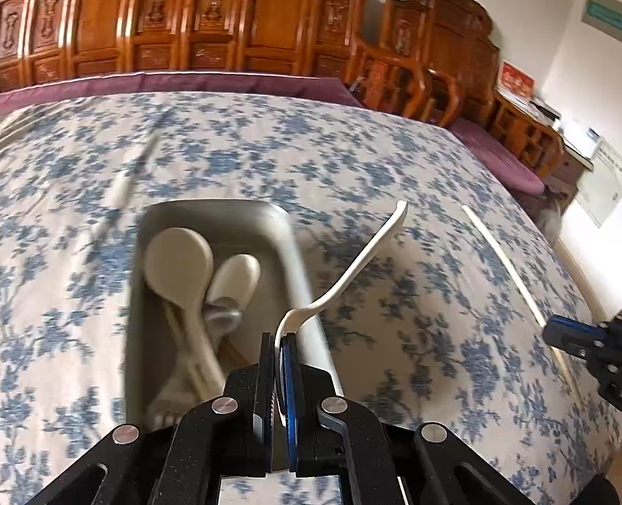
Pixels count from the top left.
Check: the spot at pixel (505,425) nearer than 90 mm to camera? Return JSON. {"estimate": false}
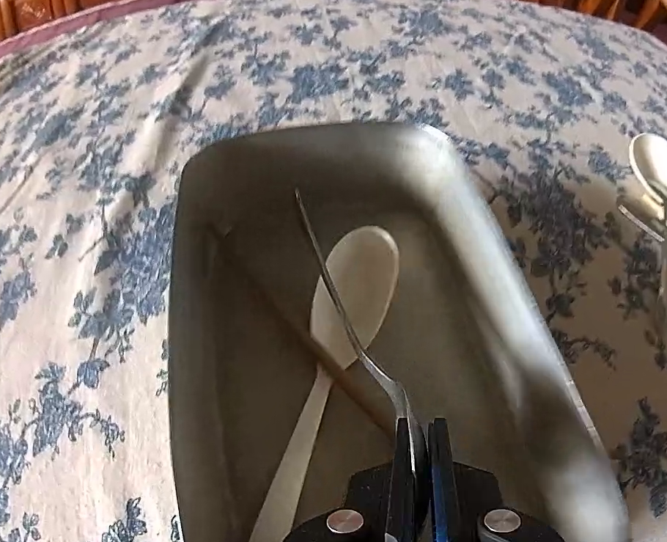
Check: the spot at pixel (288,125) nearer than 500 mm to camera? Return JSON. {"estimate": true}
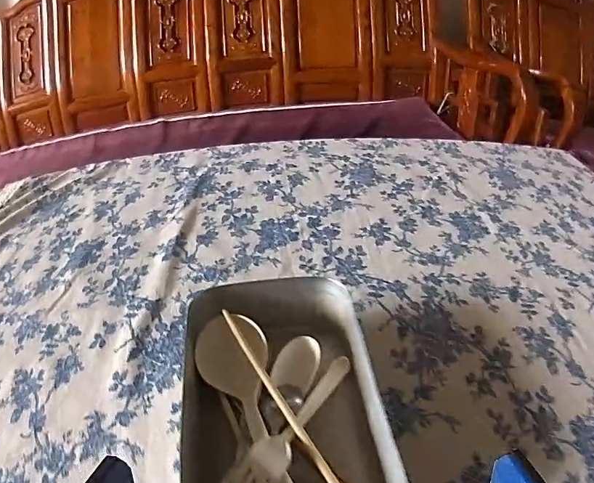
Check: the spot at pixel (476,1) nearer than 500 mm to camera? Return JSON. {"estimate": false}
